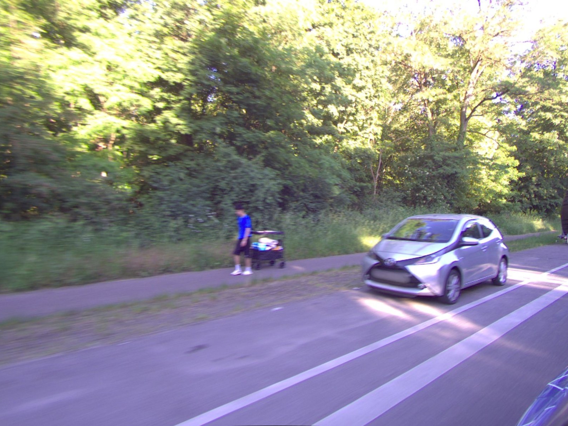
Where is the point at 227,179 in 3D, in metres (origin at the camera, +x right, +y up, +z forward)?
(-1.87, 1.05, 11.55)

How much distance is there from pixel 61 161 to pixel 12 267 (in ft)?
15.5

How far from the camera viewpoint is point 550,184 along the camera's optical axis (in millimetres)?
35818

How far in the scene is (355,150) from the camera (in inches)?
847

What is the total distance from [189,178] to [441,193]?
17395mm

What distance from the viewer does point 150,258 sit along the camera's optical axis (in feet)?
27.4

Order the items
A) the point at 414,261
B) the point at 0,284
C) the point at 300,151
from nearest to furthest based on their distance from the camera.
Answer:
the point at 414,261 < the point at 0,284 < the point at 300,151

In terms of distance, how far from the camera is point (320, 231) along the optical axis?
13.0 metres

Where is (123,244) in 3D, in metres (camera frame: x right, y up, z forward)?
(-3.78, -0.70, 8.21)

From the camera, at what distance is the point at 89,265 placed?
752 centimetres

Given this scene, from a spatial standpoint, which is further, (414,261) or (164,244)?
(164,244)

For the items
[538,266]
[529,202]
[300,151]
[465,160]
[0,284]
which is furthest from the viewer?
[529,202]

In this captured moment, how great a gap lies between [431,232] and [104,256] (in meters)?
6.96

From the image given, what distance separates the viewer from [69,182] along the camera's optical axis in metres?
8.96

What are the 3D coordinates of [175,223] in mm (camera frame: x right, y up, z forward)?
(-2942, -261, 9461)

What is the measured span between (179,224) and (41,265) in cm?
367

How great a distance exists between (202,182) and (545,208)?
132 ft

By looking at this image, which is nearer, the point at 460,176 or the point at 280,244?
the point at 280,244

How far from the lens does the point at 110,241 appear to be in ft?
27.7

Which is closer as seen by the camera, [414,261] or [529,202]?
[414,261]

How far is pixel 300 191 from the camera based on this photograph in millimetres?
14050

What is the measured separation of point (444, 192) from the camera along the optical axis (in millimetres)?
24719

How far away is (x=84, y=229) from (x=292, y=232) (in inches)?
238
